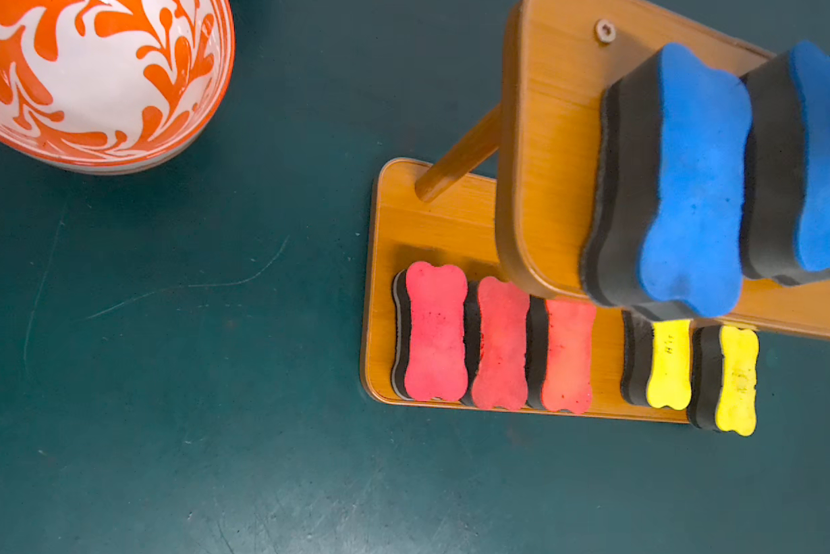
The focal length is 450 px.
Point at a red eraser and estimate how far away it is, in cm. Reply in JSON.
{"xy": [428, 375], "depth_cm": 24.2}
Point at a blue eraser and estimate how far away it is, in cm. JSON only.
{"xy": [662, 250], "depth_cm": 12.0}
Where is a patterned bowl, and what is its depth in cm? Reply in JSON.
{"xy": [72, 45], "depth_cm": 21.0}
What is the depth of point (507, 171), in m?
0.135
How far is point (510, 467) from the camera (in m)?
0.287
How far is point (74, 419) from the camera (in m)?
0.217
